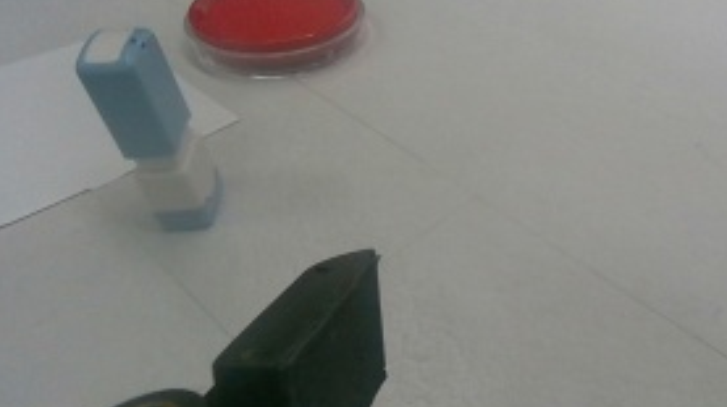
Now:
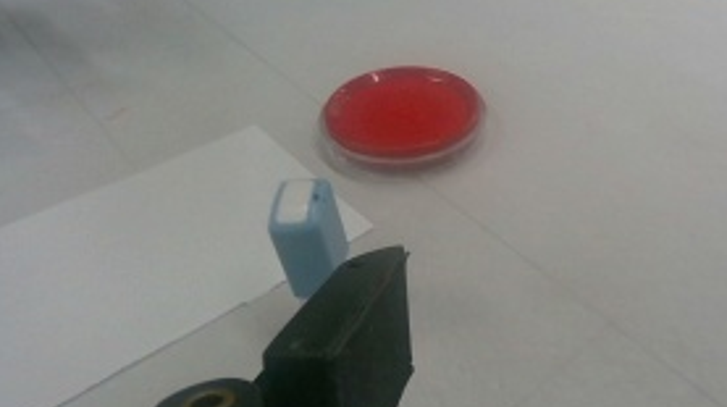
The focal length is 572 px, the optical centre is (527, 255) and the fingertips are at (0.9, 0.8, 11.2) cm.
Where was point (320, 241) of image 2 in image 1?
[141, 90]
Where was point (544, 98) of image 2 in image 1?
[429, 4]
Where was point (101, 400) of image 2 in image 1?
out of view
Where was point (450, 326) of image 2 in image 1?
[309, 203]
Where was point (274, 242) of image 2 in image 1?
[88, 92]
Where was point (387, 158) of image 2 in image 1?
[252, 53]
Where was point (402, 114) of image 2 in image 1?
[272, 12]
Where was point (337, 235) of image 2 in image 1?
[167, 89]
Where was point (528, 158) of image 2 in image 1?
[408, 57]
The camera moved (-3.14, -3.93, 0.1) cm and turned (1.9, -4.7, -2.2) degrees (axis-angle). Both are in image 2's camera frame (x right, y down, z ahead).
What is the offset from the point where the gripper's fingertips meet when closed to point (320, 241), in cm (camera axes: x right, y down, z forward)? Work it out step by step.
Match in image 1: (141, 90)
Lens distortion: small
With the camera's turn undone = (141, 90) rotated by (-1.9, 4.7, 2.2) degrees = (215, 105)
Disparity in y = 105 - 241 = -136 px
Pixels from centre = 105 - 255 = -150 px
Depth = (focal length × move down - pixels from centre × move ahead) / disparity = (572 × (-3.93) - (-150) × 0.1) / (-136) = (-2247.96 - (-15)) / (-136) = -2232.96 / (-136) = 16.4 cm
Right of the camera = (x - centre x) × depth / focal length = (320 - 527) × 16.4 / 572 = -5.9 cm
Down from the camera = (y - centre y) × depth / focal length = (241 - 255) × 16.4 / 572 = -0.4 cm
Offset = (right, down, depth) - fingertips = (-5.9, -0.4, 16.4) - (0.9, 0.8, 11.2) = (-6.8, -1.2, 5.2) cm
Would the fingertips close on that exact spot? no
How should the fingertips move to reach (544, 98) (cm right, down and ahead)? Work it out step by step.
Match in image 1: (429, 4)
Lens distortion: small
With the camera's turn undone = (429, 4) rotated by (-1.9, 4.7, 2.2) degrees = (487, 26)
Disparity in y = 26 - 98 = -72 px
Pixels from centre = 26 - 255 = -229 px
Depth = (focal length × move down - pixels from centre × move ahead) / disparity = (572 × (-3.93) - (-229) × 0.1) / (-72) = (-2247.96 - (-22.9)) / (-72) = -2225.06 / (-72) = 30.9 cm
Right of the camera = (x - centre x) × depth / focal length = (544 - 527) × 30.9 / 572 = 0.9 cm
Down from the camera = (y - centre y) × depth / focal length = (98 - 255) × 30.9 / 572 = -8.5 cm
Offset = (right, down, depth) - fingertips = (0.9, -8.5, 30.9) - (0.9, 0.8, 11.2) = (0.0, -9.3, 19.7) cm
Would the fingertips close on that exact spot? no
